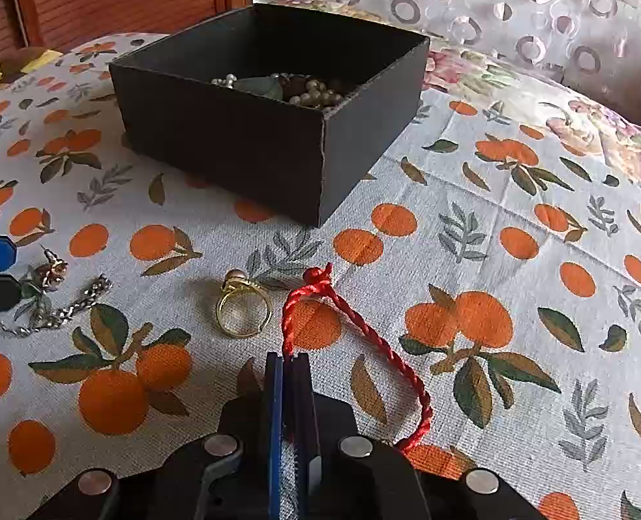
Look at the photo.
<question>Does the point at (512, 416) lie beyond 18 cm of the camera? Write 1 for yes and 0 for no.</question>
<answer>0</answer>
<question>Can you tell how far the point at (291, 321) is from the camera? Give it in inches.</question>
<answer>~5.6 in</answer>
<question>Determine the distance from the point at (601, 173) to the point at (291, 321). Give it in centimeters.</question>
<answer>~23.9 cm</answer>
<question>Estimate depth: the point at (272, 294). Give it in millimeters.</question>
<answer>~151 mm</answer>
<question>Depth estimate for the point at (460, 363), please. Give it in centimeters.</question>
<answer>~13.5 cm</answer>
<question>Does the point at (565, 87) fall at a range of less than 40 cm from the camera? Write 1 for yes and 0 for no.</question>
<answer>0</answer>
